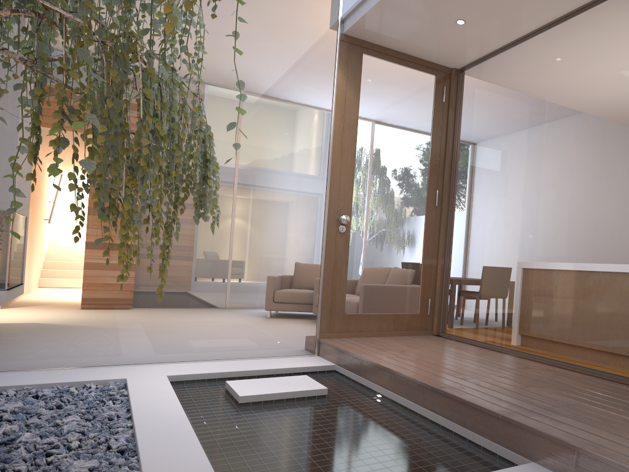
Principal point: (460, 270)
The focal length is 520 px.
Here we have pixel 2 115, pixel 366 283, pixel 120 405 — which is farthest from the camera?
pixel 366 283

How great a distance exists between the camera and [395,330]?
179 inches

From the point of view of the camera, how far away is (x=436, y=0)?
357 centimetres

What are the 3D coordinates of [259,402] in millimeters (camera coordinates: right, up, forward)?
(-1109, -735, 2893)

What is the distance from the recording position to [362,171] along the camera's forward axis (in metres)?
4.32

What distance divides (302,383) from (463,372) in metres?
1.00

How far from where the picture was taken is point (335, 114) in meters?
4.15

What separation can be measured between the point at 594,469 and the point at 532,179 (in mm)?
2465

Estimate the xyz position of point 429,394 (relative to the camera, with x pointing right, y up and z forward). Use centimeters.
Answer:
(-15, -66, 275)

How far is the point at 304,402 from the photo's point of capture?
2.95 meters

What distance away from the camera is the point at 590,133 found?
3.42 metres

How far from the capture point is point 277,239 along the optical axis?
12.9ft

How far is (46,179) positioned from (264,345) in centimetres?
173

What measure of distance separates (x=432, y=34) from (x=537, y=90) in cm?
99

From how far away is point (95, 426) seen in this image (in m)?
2.29

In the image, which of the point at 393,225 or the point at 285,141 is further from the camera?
the point at 393,225

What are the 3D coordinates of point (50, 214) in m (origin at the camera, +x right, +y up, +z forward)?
(-2.52, 0.35, 3.17)

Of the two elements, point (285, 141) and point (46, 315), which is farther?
point (285, 141)

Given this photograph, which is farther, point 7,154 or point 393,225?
point 393,225

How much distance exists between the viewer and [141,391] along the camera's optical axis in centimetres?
281

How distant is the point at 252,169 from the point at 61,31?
259 cm

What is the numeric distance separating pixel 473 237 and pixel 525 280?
0.77 meters

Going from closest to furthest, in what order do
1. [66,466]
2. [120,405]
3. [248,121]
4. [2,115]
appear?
[66,466], [120,405], [2,115], [248,121]
